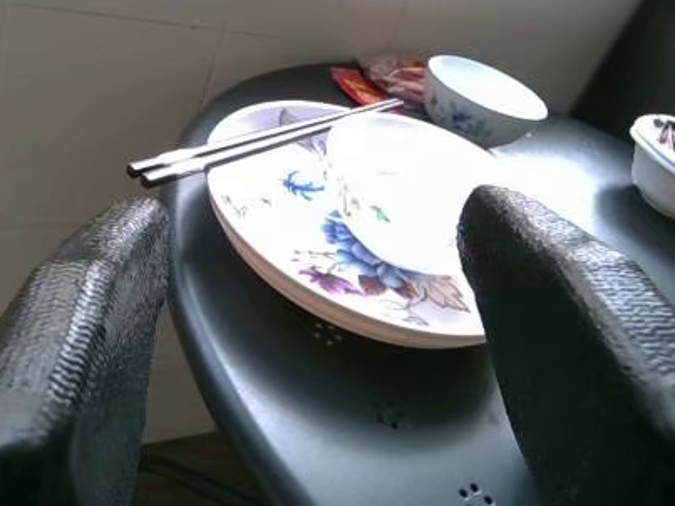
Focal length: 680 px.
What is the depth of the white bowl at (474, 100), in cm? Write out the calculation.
Physical span ~ 9.5 cm
Endpoints: (426, 76), (529, 128)
Span in the image = sqrt((529 - 426)**2 + (128 - 76)**2) = 115 px
Distance = focal length * physical span / span in the image = 680 * 9.5 / 115 = 56.2 cm
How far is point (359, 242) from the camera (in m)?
0.42
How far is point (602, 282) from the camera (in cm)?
7.1
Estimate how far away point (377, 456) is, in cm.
30.2
